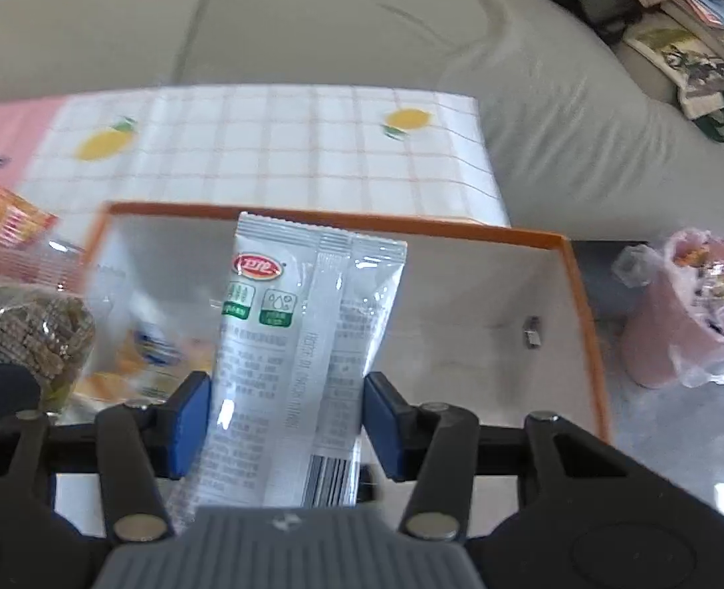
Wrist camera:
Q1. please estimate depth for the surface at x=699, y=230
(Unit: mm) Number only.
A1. 764

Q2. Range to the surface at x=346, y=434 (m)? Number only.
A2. 0.141

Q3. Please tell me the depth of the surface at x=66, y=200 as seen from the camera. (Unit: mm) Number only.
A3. 429

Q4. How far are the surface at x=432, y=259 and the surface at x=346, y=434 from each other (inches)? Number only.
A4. 7.9

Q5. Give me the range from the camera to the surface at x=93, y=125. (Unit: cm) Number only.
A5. 49.5

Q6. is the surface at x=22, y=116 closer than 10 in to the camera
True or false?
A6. false

